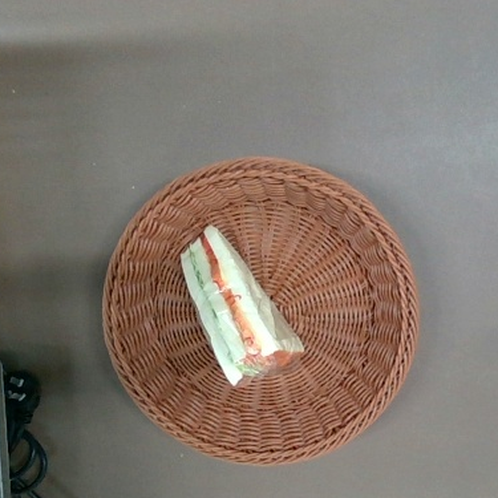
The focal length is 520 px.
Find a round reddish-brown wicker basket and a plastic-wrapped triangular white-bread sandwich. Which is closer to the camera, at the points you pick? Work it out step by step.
Round reddish-brown wicker basket: at (332, 264), depth ≈ 50.0 cm
Plastic-wrapped triangular white-bread sandwich: at (252, 340), depth ≈ 41.3 cm
Comparison: 41.3 < 50.0
Closer to the camera: plastic-wrapped triangular white-bread sandwich
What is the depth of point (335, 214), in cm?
47.3
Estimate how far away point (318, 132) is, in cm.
48.6
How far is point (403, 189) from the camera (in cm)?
50.0
